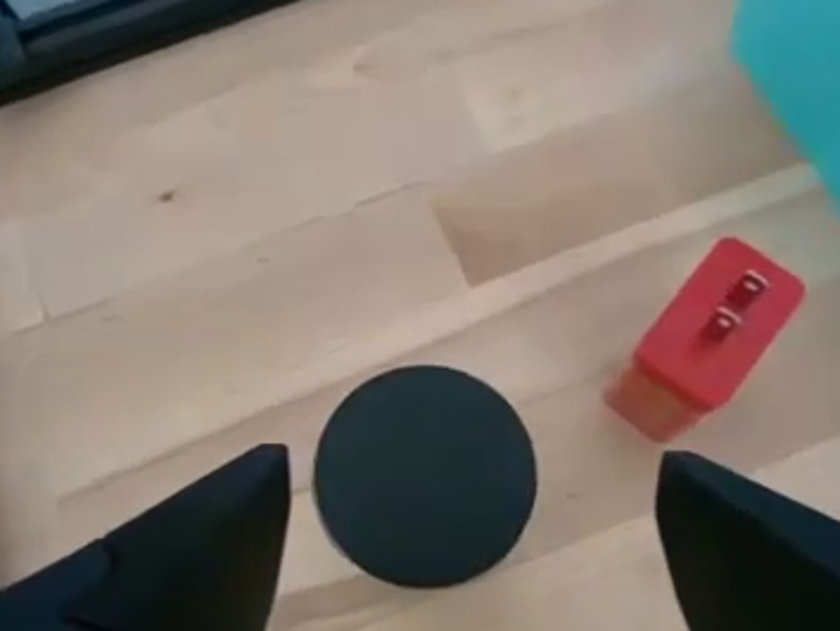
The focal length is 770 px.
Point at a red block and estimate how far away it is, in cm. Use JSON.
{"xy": [717, 340], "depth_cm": 20.9}
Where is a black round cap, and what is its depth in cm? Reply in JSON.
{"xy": [423, 475], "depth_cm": 15.9}
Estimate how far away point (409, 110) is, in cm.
30.1
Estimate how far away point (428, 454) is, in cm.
16.0
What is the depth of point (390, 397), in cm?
16.5
